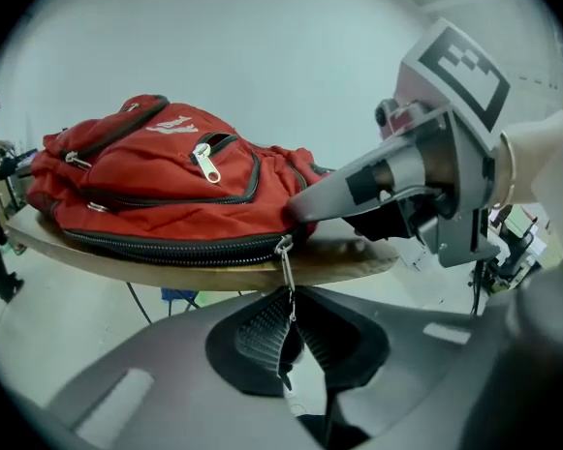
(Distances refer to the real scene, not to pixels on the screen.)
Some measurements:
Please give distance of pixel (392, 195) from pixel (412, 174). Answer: approx 0.017 meters
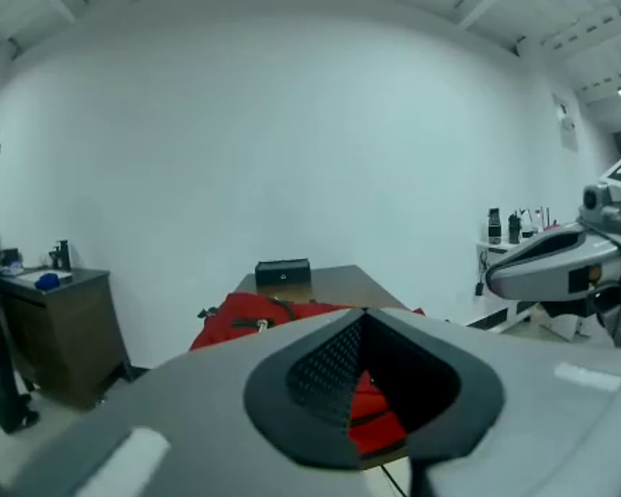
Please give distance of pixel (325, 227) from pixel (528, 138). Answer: approx 2.058 meters
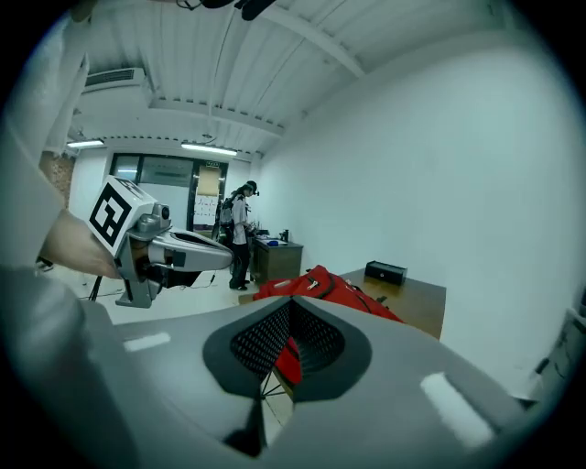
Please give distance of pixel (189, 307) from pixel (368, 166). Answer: approx 2.469 meters
